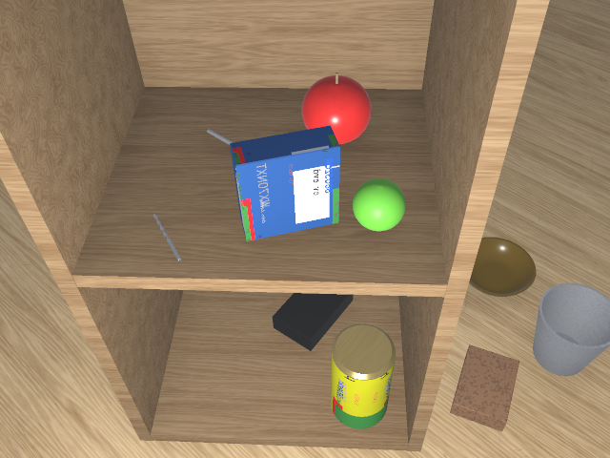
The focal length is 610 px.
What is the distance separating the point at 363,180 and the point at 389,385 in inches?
9.32

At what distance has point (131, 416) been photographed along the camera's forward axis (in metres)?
0.667

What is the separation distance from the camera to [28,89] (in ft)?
1.343

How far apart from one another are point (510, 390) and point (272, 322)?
302 millimetres

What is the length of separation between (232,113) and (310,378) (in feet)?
1.094

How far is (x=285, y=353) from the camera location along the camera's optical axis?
2.523 feet

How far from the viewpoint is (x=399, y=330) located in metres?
0.788

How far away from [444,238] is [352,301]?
0.350 metres

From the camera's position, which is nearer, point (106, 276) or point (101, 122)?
point (106, 276)

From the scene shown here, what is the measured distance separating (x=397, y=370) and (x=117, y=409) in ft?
1.124

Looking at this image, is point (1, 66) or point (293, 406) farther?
point (293, 406)

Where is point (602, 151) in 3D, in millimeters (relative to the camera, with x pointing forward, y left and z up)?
(1034, -502, 131)

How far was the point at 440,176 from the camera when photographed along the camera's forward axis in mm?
509

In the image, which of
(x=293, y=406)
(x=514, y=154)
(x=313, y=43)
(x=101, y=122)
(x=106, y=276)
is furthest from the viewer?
(x=514, y=154)

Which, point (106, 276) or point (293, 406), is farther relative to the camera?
point (293, 406)

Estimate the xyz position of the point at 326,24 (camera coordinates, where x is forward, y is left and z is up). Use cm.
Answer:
(59.0, -2.1, 19.7)

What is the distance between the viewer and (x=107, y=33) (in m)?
0.546

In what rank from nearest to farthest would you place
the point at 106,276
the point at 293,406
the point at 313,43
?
1. the point at 106,276
2. the point at 313,43
3. the point at 293,406

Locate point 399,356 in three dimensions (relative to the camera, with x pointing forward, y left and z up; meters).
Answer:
(0.762, -0.118, -0.158)

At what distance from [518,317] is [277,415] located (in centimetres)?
34.5

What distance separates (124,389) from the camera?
622mm

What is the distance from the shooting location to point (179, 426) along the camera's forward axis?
2.320 ft

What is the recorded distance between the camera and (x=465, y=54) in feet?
1.373
